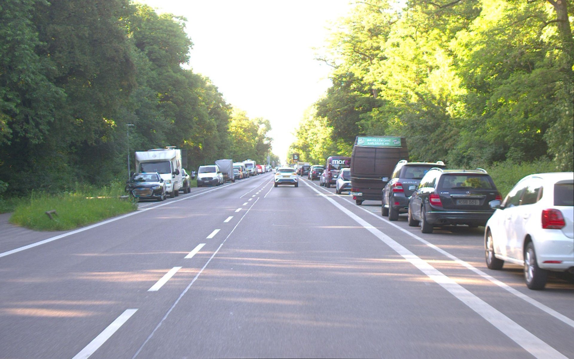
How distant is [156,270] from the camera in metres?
14.9

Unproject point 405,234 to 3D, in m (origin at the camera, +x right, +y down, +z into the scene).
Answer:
(2.66, 1.28, 22.57)

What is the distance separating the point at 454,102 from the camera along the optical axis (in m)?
68.0

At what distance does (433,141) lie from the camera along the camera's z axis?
68.0 metres

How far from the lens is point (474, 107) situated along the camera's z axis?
56412mm

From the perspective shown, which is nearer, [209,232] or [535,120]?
[209,232]

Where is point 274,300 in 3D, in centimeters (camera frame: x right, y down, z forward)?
(-12, 141, 1166)

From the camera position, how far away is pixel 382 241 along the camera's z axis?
20.4 m

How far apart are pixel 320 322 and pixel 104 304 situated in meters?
2.65

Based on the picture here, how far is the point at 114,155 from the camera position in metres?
75.6

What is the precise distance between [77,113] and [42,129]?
3.70 metres

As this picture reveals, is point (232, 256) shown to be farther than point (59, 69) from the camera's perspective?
No

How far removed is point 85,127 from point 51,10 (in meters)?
5.79

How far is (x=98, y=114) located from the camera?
162 feet

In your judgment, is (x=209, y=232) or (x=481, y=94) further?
(x=481, y=94)

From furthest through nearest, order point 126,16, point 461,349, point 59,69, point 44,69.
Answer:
point 126,16 → point 59,69 → point 44,69 → point 461,349

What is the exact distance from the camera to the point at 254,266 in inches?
608

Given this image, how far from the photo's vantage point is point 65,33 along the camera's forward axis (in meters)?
47.9

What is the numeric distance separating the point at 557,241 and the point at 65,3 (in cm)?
4055

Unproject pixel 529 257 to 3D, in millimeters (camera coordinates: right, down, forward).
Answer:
(3113, 1035, 13049)

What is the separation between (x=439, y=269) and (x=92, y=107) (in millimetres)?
36328

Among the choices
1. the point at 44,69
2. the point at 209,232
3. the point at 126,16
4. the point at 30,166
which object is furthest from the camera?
the point at 126,16

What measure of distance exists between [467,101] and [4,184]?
1223 inches
